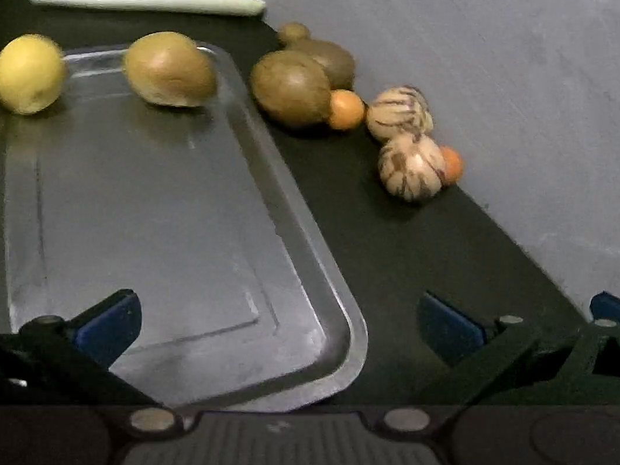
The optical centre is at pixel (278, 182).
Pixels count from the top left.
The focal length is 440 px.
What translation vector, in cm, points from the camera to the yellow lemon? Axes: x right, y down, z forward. (-17.7, -8.6, 26.2)
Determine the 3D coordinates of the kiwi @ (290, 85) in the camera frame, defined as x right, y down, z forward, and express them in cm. (0.7, -7.8, 31.4)
